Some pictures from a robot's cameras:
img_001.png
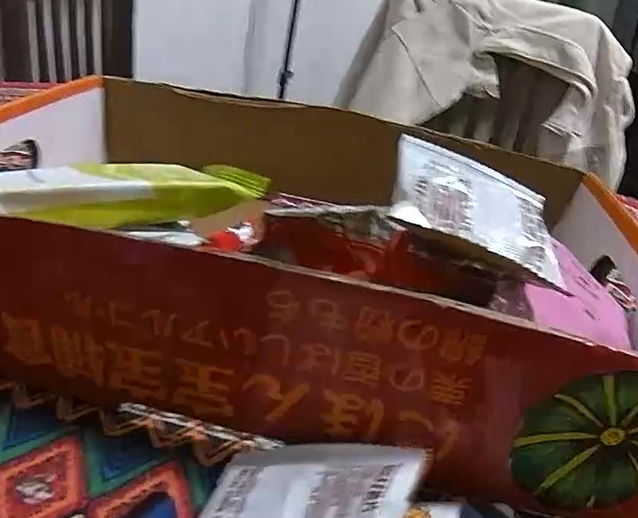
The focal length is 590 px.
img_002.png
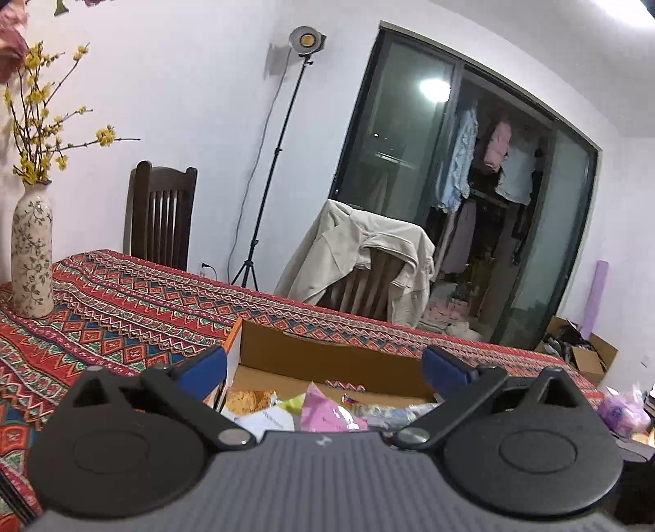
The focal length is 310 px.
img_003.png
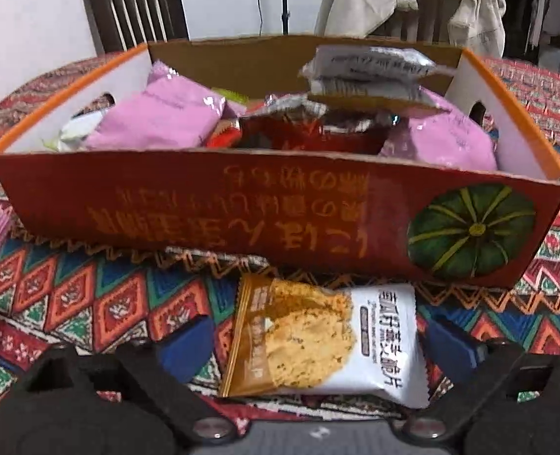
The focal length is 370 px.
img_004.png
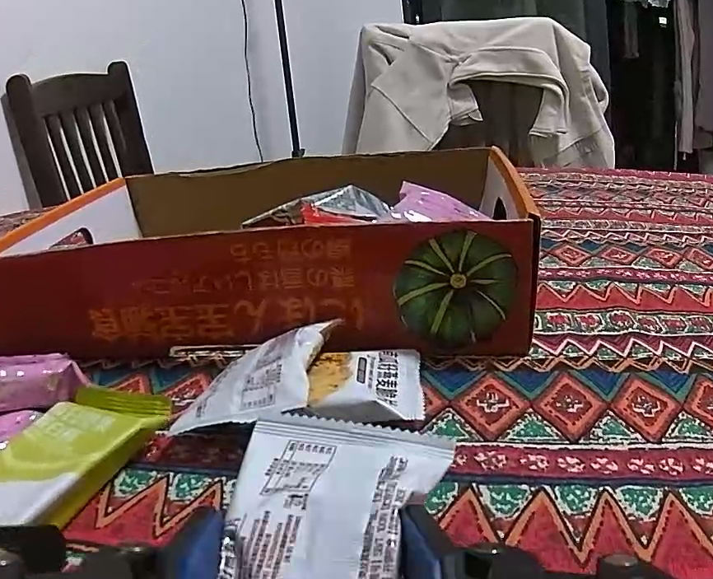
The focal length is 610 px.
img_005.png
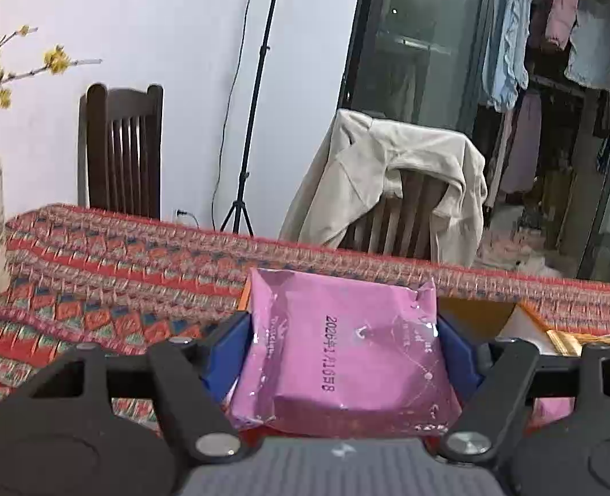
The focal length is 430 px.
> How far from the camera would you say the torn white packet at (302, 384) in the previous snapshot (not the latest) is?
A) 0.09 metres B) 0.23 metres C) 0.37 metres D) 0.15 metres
B)
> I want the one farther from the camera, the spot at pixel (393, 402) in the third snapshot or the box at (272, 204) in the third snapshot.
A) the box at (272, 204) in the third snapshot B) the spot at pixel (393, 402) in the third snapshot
A)
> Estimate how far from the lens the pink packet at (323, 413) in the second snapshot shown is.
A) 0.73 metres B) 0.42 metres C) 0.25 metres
C)
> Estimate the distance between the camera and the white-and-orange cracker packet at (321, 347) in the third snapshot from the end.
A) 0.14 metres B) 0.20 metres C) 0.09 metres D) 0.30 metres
A)
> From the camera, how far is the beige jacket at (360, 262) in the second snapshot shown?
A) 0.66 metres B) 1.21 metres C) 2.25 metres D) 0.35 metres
B)
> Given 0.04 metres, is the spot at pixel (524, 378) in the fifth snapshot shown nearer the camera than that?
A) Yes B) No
B)
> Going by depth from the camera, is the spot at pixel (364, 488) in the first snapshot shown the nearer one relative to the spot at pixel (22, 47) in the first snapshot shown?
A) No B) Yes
B)
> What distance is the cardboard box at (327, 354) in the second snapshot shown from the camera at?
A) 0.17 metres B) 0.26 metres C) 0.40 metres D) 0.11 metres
C)
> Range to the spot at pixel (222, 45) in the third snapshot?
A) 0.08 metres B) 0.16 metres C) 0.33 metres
C)
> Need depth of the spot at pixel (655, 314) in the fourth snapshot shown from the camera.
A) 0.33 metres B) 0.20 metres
A)
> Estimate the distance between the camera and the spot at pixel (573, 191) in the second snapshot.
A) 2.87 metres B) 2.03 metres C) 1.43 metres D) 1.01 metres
B)
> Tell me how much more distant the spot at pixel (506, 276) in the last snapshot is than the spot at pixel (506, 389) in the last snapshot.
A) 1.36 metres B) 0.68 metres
B)
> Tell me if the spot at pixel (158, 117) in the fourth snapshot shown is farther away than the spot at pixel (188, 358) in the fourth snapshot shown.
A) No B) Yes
B)
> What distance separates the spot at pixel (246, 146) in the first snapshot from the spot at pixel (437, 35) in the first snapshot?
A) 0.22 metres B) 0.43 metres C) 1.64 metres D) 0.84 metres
D)
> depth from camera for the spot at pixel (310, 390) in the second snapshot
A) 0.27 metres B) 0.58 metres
A)
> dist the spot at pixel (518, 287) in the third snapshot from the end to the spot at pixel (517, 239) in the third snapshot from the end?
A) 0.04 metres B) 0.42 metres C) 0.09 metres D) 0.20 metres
A)
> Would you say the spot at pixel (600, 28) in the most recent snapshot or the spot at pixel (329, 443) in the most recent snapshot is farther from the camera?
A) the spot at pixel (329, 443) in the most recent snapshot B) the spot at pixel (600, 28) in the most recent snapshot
B)
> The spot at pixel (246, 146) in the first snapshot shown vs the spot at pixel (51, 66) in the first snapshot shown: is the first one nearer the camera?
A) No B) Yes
B)
